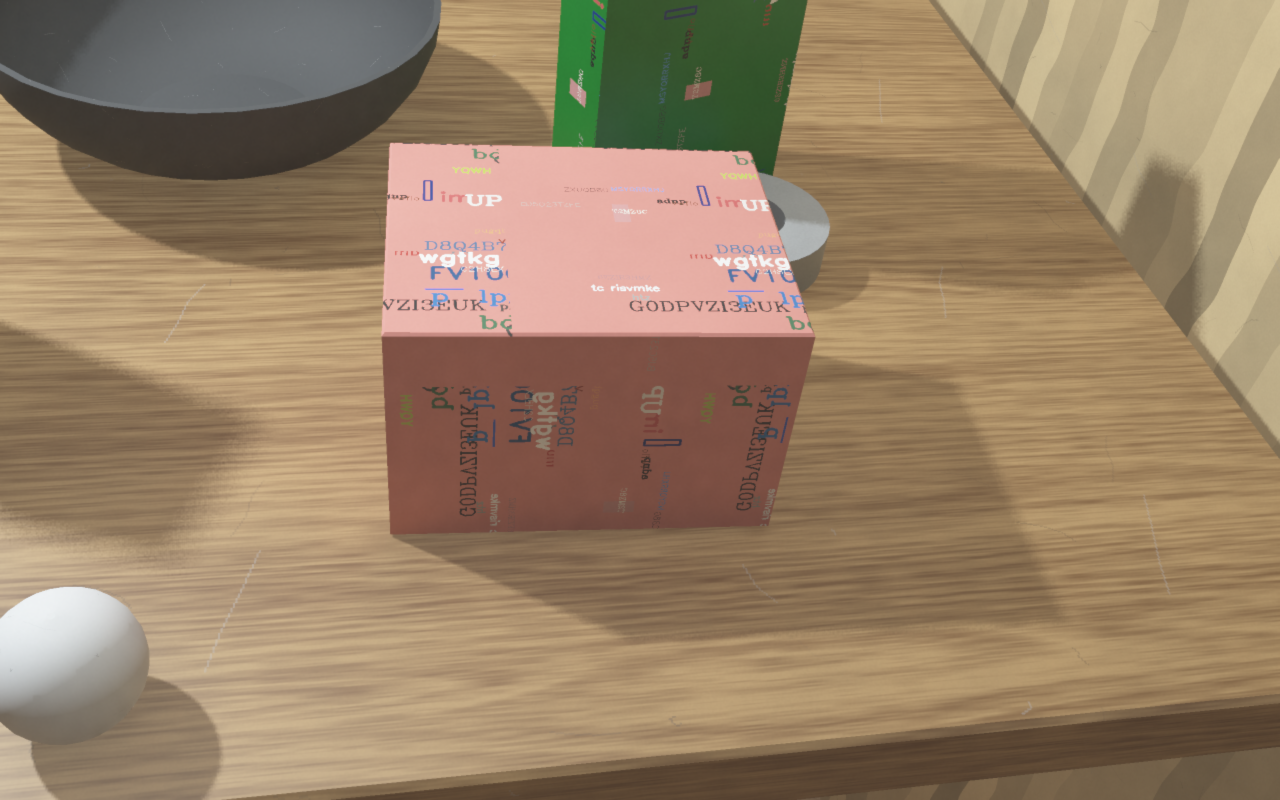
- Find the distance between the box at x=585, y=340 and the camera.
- I'd estimate 0.351m.
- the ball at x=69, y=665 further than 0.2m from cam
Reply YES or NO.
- YES
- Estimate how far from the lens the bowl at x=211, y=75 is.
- Roughly 0.586m.
